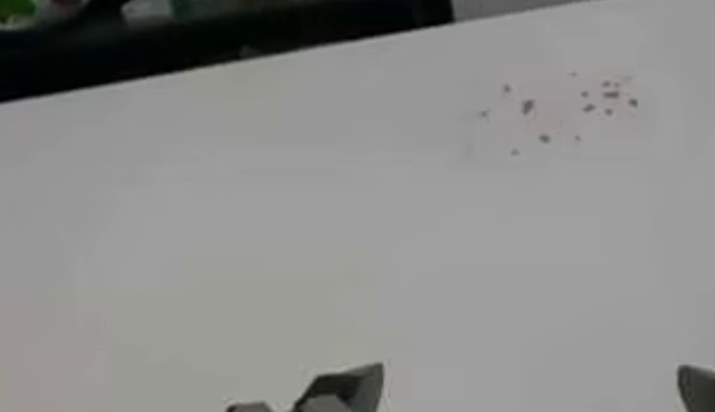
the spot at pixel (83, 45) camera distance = 1.903 m.
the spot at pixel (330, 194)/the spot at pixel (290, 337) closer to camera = The spot at pixel (290, 337).
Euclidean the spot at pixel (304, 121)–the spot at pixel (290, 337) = 0.215 m.
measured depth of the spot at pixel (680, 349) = 0.311 m.
